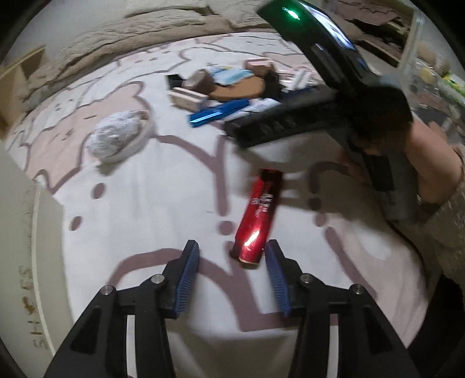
Any idea how wide the red lighter near (252,233) is, in millimetres? Tell me briefly.
Answer: 21 millimeters or so.
